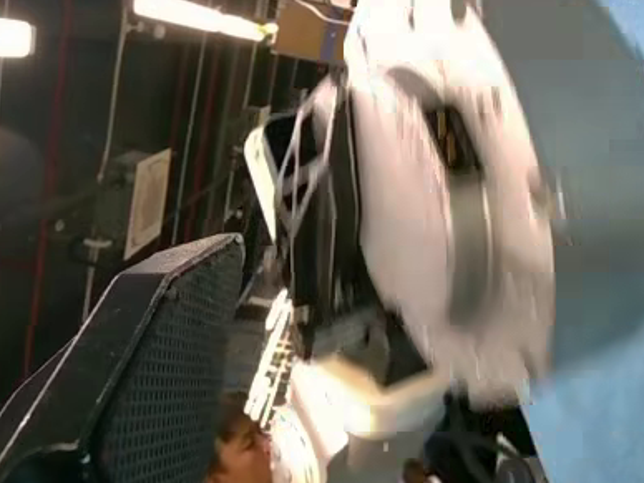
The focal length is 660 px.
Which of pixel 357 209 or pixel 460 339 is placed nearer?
pixel 460 339

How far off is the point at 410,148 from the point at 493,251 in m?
0.021

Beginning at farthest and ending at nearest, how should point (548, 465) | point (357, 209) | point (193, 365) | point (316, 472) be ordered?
point (548, 465) → point (316, 472) → point (357, 209) → point (193, 365)

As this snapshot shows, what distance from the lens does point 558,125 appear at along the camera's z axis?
0.082 meters

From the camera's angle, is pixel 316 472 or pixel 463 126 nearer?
pixel 463 126

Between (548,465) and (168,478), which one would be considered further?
(548,465)

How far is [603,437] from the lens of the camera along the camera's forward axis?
13.34 inches

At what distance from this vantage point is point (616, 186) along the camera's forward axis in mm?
85

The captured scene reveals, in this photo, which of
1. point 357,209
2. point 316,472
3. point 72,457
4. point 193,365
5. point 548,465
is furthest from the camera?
point 548,465

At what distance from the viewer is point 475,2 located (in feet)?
0.283

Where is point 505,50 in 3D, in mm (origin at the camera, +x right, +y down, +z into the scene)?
(24, -25, 82)

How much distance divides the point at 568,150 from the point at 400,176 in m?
0.032

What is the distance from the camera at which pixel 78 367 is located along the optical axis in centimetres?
7.0

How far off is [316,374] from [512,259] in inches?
6.67

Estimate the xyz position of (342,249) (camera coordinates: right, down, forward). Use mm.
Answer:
(5, 2, 144)

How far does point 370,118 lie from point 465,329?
0.040 m

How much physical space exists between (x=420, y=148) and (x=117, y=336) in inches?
1.96

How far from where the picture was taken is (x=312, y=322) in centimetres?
16.5

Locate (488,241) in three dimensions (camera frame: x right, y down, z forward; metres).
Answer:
(0.024, 0.000, 0.094)

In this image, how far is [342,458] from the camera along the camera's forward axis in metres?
0.262

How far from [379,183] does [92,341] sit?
0.062m

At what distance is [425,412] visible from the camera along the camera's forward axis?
8.95 inches

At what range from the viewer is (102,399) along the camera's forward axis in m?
0.066
